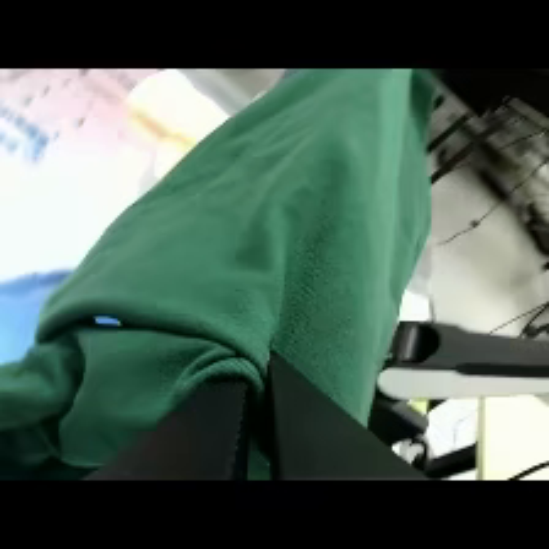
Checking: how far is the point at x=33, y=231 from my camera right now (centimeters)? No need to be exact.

About 68 cm

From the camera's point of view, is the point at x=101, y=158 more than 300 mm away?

Yes

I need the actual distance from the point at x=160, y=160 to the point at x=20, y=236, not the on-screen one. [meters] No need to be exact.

About 0.26 m

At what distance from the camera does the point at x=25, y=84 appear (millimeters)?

About 798 mm

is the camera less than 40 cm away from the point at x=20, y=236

No

